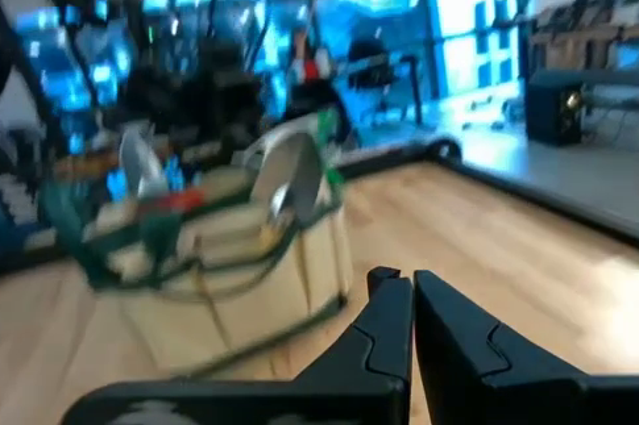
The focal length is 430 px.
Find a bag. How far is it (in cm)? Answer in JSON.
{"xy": [218, 257], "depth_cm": 31.8}
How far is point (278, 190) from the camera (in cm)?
32.6
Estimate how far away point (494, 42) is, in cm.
481.0
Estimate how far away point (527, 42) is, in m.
3.890
